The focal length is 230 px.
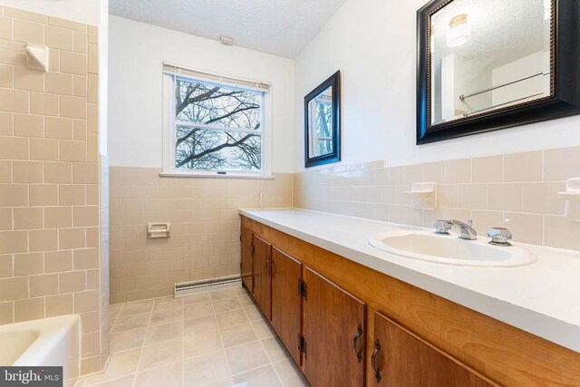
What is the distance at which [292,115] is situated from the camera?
2.76m

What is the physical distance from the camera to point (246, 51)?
2.55 metres

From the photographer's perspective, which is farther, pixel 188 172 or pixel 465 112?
pixel 188 172

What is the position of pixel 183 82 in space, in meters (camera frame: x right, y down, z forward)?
(-1.08, -1.13, 2.37)

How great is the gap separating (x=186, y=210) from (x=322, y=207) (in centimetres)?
134

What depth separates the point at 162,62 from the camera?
2230mm

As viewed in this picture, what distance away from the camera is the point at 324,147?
2154 millimetres

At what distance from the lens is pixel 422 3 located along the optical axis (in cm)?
128

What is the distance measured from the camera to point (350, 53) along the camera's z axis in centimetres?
184

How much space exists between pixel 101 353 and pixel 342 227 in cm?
157

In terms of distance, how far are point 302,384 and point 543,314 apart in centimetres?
125

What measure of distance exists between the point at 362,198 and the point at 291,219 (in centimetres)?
53

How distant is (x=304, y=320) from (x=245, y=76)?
7.94ft

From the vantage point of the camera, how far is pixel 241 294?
234cm

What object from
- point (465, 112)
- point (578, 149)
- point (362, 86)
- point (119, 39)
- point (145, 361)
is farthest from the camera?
point (119, 39)

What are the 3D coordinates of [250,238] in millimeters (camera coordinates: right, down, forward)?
(-357, 410, 2117)

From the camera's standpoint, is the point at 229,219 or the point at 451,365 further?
the point at 229,219

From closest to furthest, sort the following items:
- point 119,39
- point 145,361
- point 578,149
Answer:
point 578,149 < point 145,361 < point 119,39

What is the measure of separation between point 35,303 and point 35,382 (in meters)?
0.47

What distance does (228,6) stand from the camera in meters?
1.96

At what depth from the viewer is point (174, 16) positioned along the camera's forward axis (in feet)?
6.85

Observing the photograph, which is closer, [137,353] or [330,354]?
[330,354]

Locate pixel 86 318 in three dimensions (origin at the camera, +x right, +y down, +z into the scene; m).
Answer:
(-1.15, 0.71, 1.33)
